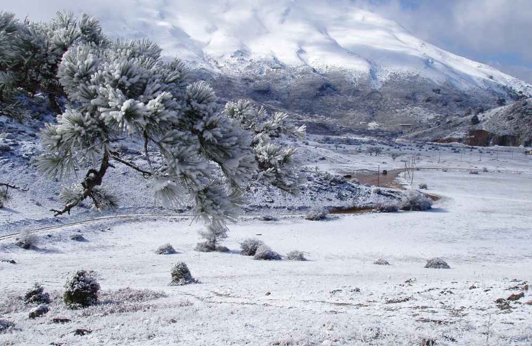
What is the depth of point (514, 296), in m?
6.574
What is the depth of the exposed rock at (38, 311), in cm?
717.6
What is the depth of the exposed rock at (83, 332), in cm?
565.2
